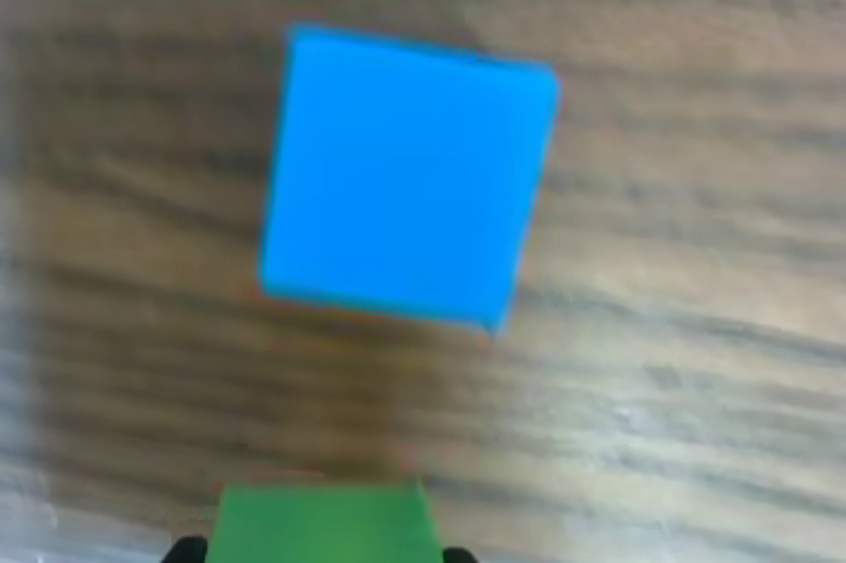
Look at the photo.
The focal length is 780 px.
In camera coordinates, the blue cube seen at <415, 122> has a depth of 8.1 centimeters.
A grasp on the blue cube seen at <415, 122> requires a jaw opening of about 2.7 centimeters.
